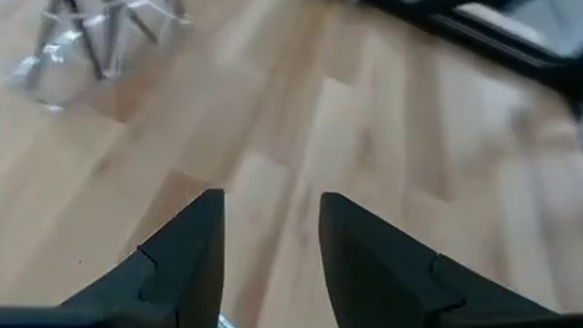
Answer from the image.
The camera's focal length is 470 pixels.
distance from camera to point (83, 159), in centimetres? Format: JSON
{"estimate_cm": 29.7}
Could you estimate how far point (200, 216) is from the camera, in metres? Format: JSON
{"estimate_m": 0.088}
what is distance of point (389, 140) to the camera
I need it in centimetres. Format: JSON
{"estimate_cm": 44.3}
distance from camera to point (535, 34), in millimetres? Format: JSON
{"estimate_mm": 713}
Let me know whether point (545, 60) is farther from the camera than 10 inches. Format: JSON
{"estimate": true}
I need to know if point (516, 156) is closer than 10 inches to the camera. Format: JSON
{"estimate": false}
